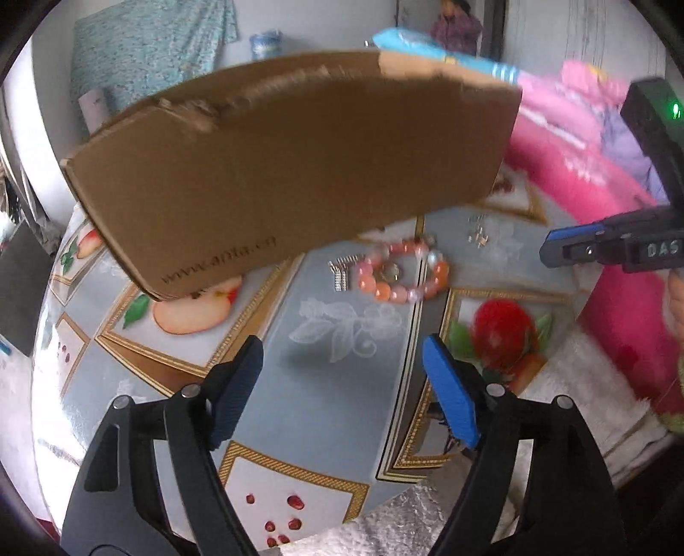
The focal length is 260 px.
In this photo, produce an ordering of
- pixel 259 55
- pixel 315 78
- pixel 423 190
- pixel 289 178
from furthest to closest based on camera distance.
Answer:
pixel 259 55 → pixel 423 190 → pixel 289 178 → pixel 315 78

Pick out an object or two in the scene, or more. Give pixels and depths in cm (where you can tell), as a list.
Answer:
- bracelet (402,274)
- fruit-patterned desk (342,385): 12.1 cm
- brown cardboard box (291,163): 12.2 cm

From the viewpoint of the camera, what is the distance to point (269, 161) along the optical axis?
0.116 meters

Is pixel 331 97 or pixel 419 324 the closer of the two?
pixel 331 97

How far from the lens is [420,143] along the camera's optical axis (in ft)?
0.474

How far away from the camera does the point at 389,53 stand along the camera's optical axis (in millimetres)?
249

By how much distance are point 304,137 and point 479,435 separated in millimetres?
139

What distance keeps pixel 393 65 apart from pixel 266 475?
409 mm

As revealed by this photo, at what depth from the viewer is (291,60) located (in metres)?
0.247

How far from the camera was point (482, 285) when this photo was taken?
15.8 cm

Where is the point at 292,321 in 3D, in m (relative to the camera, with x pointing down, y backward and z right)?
(0.027, -0.145, -0.029)

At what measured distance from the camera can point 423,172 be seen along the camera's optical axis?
16.5 centimetres

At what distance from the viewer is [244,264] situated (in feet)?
0.523

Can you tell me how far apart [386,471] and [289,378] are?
67mm

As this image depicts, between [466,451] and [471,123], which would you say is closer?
[466,451]

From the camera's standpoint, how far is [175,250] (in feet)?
0.417

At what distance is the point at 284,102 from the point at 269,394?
0.137 meters

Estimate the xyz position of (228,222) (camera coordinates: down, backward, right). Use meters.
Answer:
(-0.027, -0.131, -0.062)
